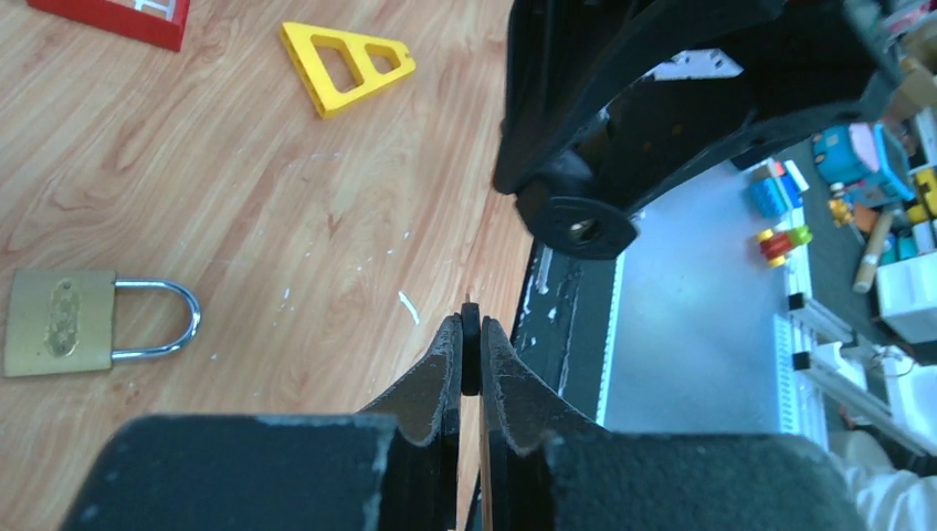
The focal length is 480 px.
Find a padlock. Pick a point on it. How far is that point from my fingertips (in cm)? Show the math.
Where the fingertips would meet: at (472, 326), depth ≈ 14.9 cm
Padlock: at (60, 318), depth ≈ 29.2 cm
Ahead = object depth − fingertip depth = 29.2 − 14.9 = 14.3 cm
Right of the fingertips ≈ -25.6 cm
Down from the fingertips ≈ 1.2 cm
Total distance = √(ahead² + right² + down²) = √(14.3² + (-25.6)² + 1.2²) = 29.3 cm
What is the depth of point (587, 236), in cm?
20.8
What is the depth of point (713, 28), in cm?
13.5
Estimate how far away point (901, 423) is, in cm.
82.5
